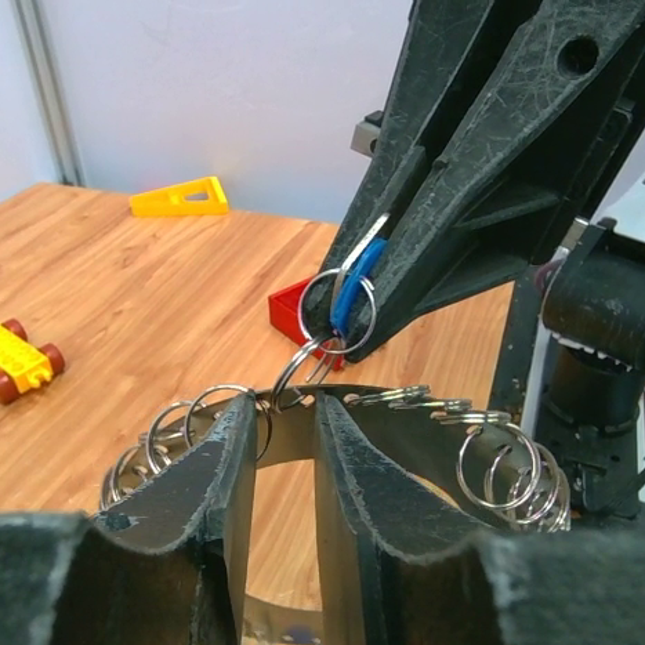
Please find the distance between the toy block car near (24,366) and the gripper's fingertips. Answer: 0.409 meters
